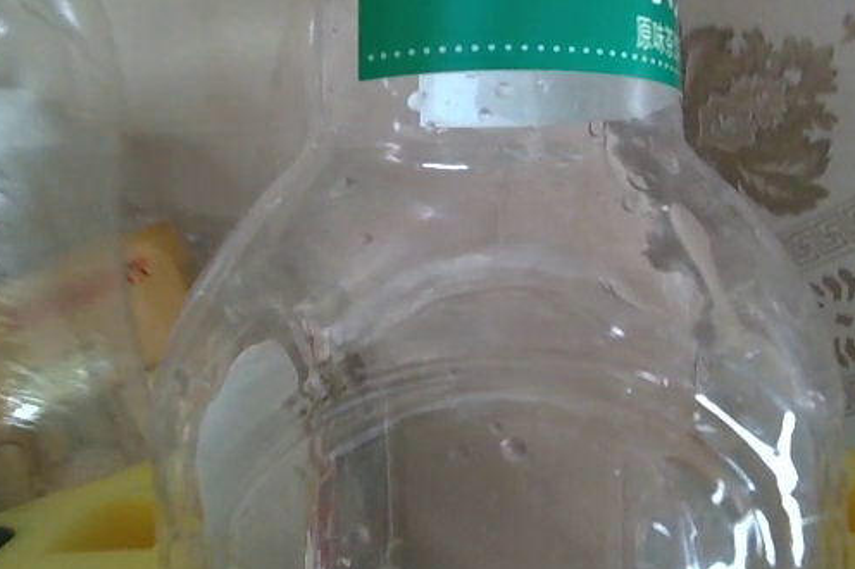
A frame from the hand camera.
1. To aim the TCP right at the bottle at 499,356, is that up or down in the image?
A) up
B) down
A)
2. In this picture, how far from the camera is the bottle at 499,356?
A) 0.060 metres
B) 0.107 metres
A)
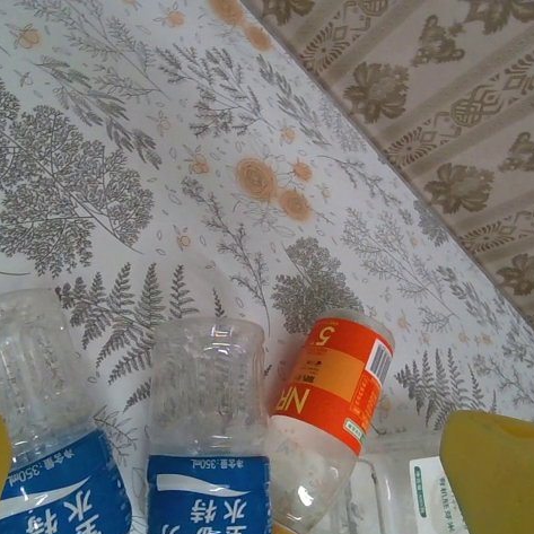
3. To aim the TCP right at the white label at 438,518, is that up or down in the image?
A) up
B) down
B)
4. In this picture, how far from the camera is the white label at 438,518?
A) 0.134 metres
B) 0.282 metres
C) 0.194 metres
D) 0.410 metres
B)
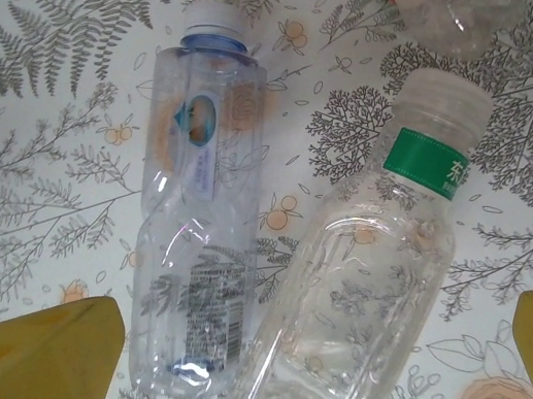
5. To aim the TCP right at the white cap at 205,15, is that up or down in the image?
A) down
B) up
B)
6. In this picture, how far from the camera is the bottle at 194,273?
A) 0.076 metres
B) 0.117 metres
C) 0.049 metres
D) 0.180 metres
D)
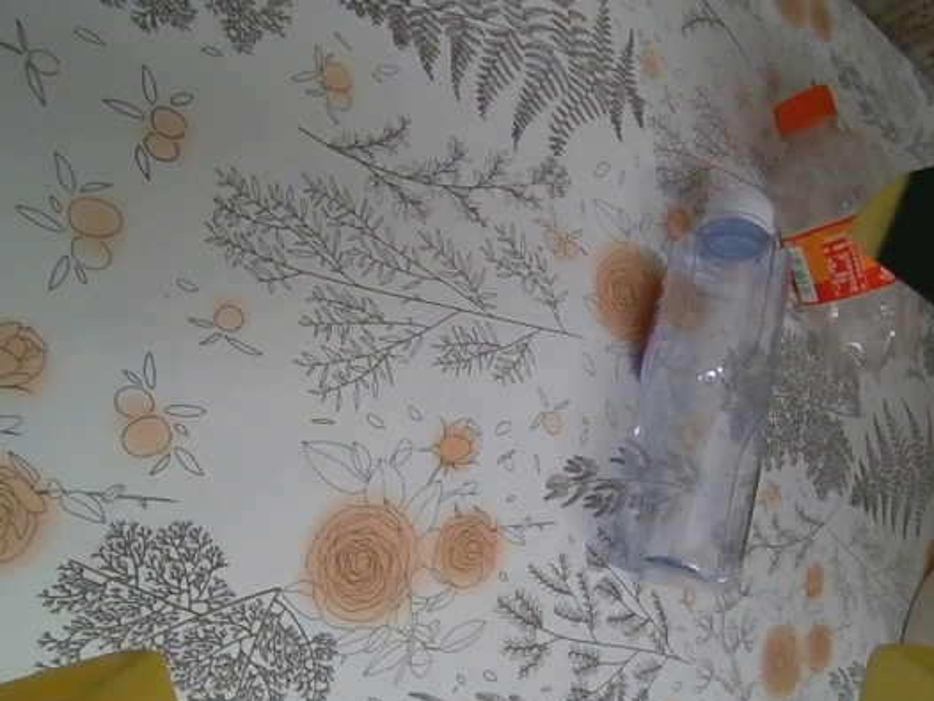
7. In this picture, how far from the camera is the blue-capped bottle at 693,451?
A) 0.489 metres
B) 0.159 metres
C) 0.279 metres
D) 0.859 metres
C)
